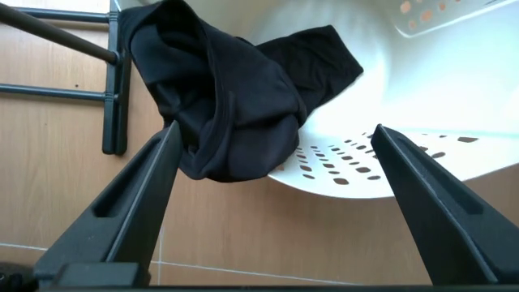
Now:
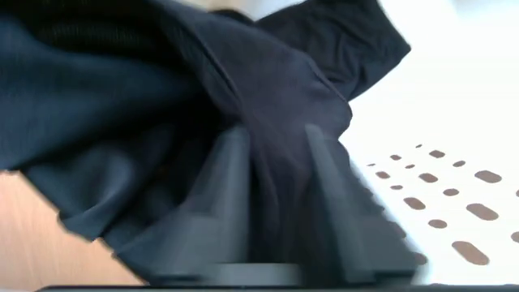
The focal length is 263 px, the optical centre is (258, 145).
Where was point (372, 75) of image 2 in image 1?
[336, 88]
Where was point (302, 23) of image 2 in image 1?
[286, 50]
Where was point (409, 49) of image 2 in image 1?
[362, 71]
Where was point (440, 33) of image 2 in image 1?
[384, 60]
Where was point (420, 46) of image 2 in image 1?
[370, 68]
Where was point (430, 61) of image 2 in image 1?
[377, 78]
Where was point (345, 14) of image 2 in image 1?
[316, 44]
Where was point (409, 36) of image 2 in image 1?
[363, 61]
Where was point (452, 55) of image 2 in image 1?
[391, 75]
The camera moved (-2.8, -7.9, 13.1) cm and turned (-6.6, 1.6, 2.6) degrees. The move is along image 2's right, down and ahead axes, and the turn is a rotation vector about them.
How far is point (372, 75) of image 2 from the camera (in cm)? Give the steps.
Same point in image 1: (336, 88)
Lens distortion: small
Without the rotation = (336, 88) rotated by (6.6, -1.6, -2.6) degrees = (327, 52)
Disparity in x = 327 - 372 = -45 px
Pixels from centre = 327 - 258 = 69 px
Depth = (focal length × move right - pixels from centre × move ahead) / disparity = (263 × (-2.8) - 69 × 13.1) / (-45) = (-736.4 - 903.9) / (-45) = -1640.3 / (-45) = 36.5 cm
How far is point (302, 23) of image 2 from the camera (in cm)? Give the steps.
Same point in image 1: (286, 50)
Lens distortion: small
Without the rotation = (286, 50) rotated by (6.6, -1.6, -2.6) degrees = (275, 13)
Disparity in x = 275 - 302 = -27 px
Pixels from centre = 275 - 258 = 17 px
Depth = (focal length × move right - pixels from centre × move ahead) / disparity = (263 × (-2.8) - 17 × 13.1) / (-27) = (-736.4 - 222.7) / (-27) = -959.1 / (-27) = 35.5 cm
